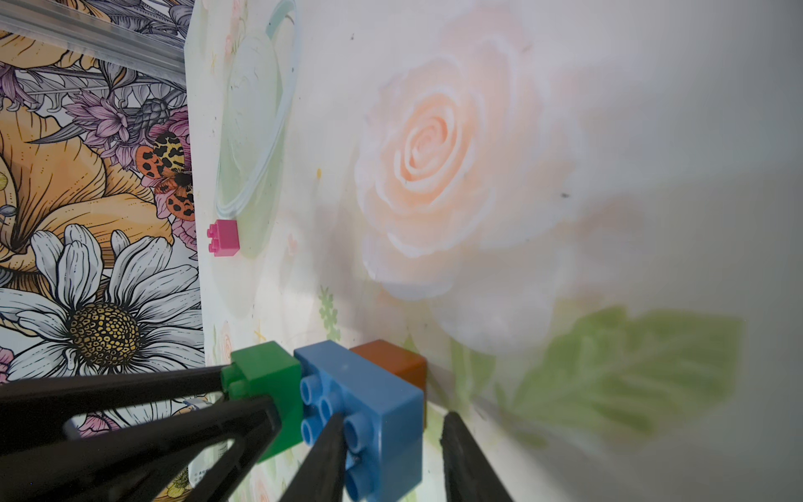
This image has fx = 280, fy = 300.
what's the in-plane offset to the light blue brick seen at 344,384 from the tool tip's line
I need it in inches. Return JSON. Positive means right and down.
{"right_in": -0.7, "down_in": -0.3}
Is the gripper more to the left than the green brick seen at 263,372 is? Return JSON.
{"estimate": false}
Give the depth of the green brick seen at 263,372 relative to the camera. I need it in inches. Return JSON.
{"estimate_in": 4.4}
